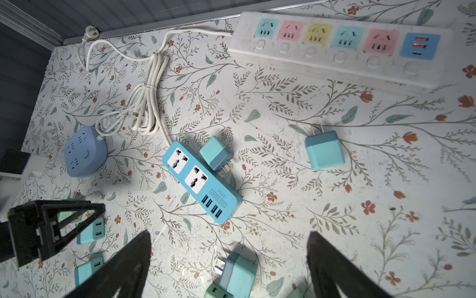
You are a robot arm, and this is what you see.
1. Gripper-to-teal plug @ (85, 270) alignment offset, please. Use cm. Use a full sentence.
Before approaching the teal plug @ (85, 270), the arm must first move 27.9 centimeters to the left and 26.5 centimeters down.
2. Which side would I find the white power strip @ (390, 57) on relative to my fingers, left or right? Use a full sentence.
The side of the gripper that the white power strip @ (390, 57) is on is the right.
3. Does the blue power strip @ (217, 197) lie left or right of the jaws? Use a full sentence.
The lateral correction needed for the blue power strip @ (217, 197) is to the left.
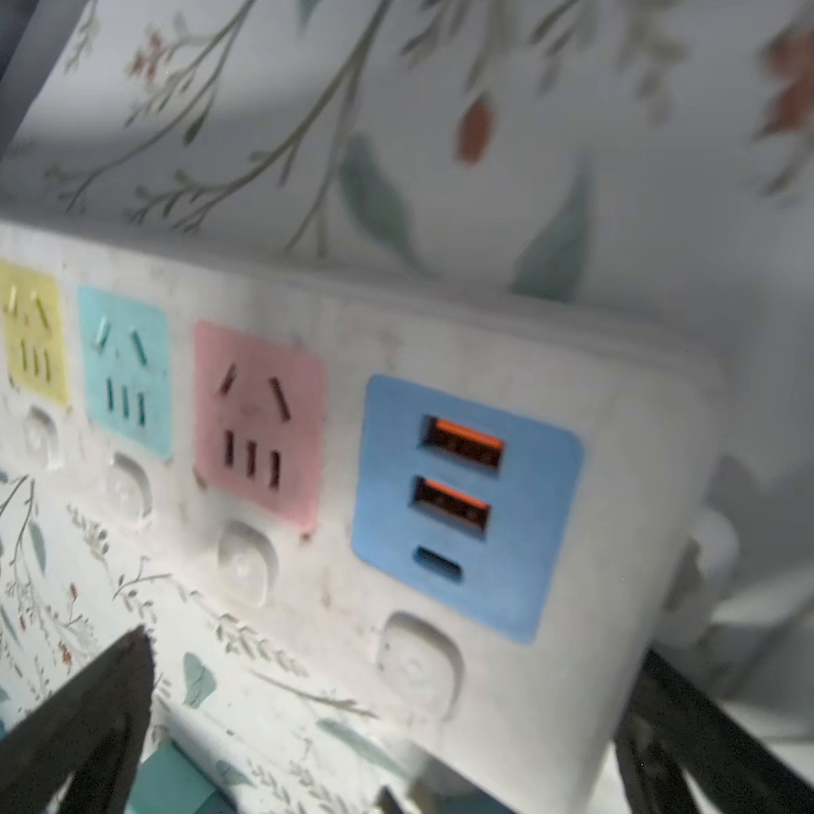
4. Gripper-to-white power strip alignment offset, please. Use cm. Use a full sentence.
Before approaching the white power strip, the arm must first move 0.6 centimeters to the right and 4.6 centimeters up.
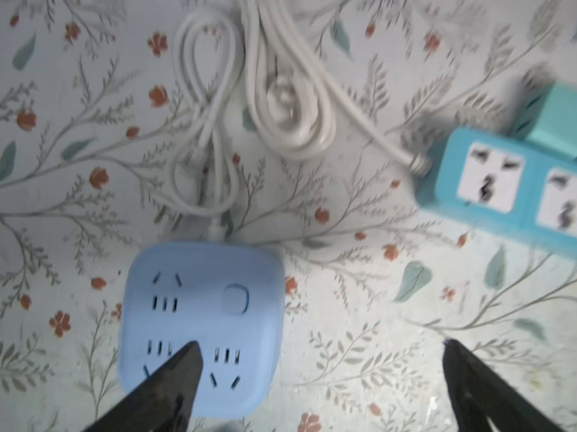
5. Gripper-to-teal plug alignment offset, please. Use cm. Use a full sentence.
Before approaching the teal plug, the arm must first move 15.6 centimeters to the right and 6.9 centimeters up.
